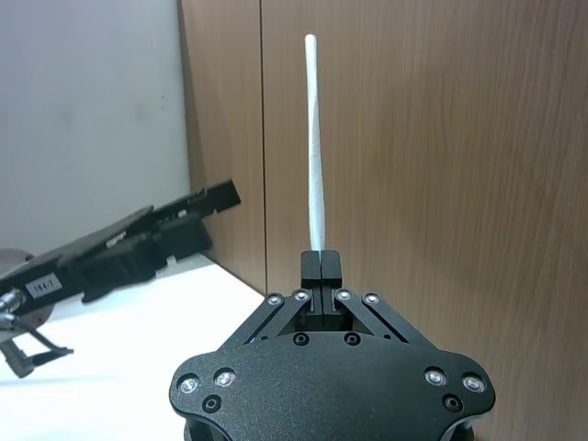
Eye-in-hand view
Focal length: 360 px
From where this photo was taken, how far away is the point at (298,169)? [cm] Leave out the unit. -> 54.1
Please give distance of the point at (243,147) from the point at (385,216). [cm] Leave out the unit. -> 32.5
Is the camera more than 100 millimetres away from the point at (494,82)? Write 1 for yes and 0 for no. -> 1
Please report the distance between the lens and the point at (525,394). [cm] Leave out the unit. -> 32.1
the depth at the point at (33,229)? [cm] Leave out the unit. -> 73.2
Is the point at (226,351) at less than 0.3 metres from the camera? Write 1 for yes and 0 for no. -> 1
